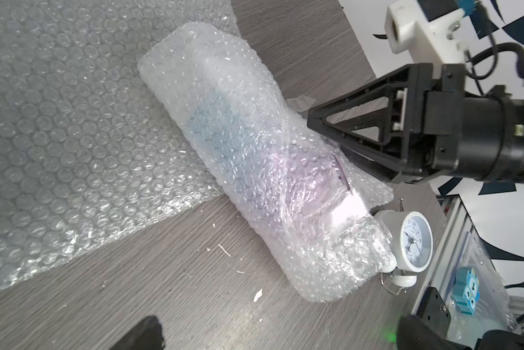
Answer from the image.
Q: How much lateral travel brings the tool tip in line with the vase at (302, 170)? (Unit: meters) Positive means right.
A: 0.020
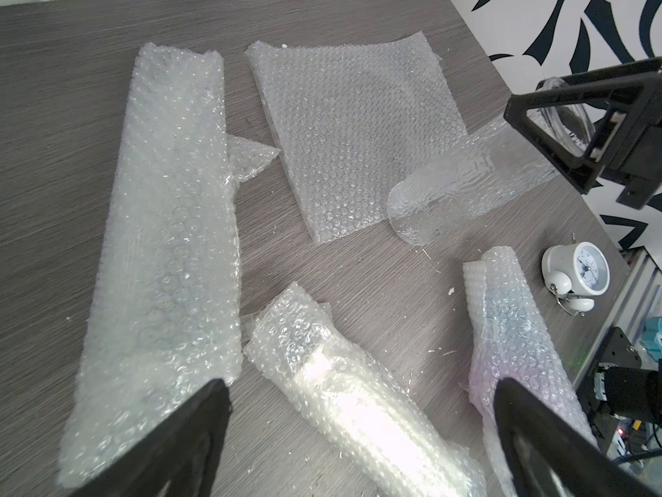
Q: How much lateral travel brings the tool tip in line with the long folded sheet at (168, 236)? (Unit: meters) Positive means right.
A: -0.134
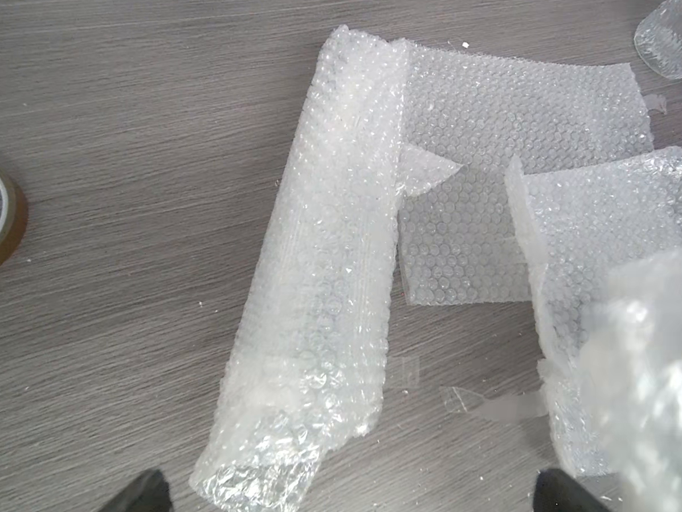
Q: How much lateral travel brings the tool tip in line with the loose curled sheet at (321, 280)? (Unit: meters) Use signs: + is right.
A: -0.013
